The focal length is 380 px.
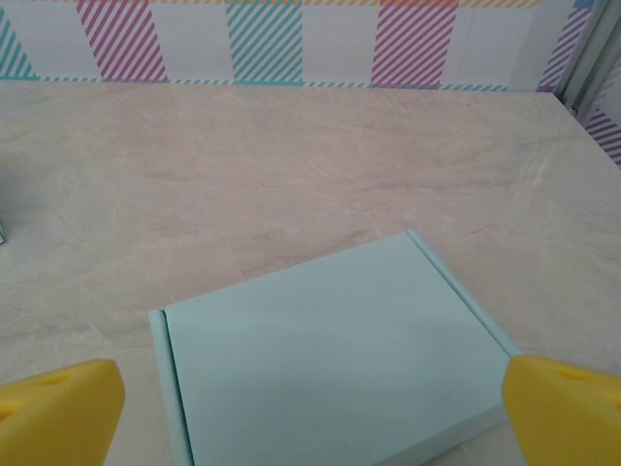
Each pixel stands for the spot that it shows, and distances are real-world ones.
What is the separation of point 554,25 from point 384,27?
0.20 metres

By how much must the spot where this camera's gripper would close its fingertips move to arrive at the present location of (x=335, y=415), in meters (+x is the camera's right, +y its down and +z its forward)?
(0.010, 0.038, 0.060)

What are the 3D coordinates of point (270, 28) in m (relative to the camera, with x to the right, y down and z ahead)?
(-0.042, -0.242, 0.446)

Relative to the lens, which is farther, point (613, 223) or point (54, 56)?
point (54, 56)

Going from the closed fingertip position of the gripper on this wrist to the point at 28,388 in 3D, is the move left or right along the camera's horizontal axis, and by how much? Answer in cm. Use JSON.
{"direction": "left", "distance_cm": 5.7}

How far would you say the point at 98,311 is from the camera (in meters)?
0.23

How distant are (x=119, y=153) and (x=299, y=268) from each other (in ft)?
0.81

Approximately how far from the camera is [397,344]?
17.4 cm

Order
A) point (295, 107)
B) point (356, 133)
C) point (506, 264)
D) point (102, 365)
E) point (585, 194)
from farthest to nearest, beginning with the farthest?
point (295, 107) > point (356, 133) > point (585, 194) > point (506, 264) > point (102, 365)

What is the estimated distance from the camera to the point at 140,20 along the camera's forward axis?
445 mm

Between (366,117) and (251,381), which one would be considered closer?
(251,381)

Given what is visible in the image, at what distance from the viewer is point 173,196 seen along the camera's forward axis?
312mm

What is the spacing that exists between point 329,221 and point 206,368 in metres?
0.15

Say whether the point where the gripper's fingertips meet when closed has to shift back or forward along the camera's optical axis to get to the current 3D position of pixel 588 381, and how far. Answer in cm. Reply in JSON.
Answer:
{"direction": "back", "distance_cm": 1.8}

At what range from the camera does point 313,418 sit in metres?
0.15

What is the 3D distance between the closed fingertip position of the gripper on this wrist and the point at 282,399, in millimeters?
73

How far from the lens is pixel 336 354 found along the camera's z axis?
6.71 inches

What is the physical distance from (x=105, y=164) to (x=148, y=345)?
7.86 inches

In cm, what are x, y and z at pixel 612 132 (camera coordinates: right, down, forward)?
(34.8, -11.5, 42.8)

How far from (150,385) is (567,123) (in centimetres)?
45.5

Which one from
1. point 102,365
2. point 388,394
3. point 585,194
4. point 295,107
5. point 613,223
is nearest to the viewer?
point 102,365

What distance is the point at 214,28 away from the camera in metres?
0.45

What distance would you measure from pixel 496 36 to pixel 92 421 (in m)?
0.53

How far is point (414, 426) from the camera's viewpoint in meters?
0.15

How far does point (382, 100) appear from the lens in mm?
433

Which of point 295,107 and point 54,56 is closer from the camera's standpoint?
point 295,107

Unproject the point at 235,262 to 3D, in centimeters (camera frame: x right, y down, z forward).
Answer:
(-4.9, 1.9, 26.3)
